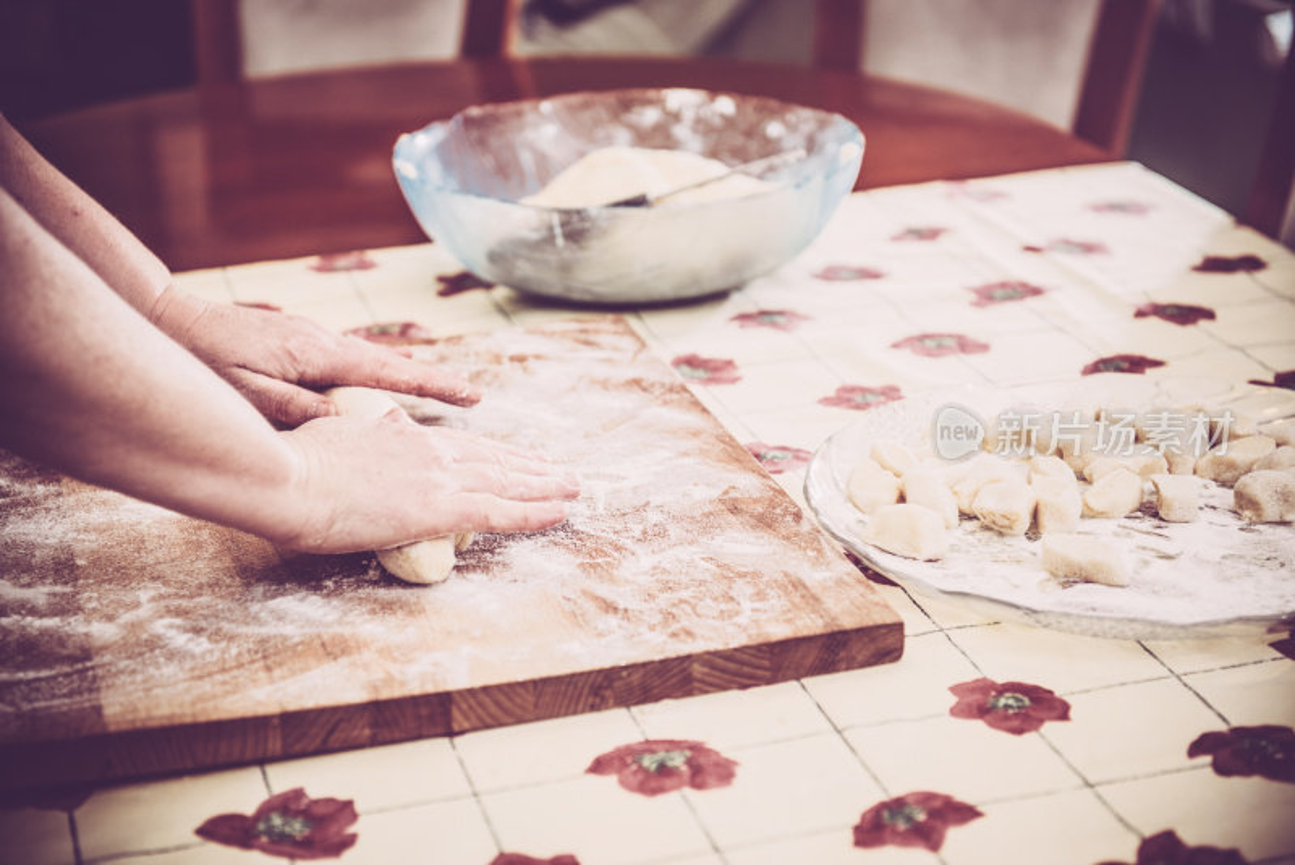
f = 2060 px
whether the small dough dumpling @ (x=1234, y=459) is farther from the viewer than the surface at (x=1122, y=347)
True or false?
false
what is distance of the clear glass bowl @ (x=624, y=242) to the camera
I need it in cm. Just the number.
116.9
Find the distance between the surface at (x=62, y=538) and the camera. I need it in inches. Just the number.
37.4
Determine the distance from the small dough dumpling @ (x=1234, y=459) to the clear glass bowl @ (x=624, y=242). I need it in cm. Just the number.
36.9
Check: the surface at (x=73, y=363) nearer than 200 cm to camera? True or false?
true
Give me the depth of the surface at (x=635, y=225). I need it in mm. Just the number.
1160
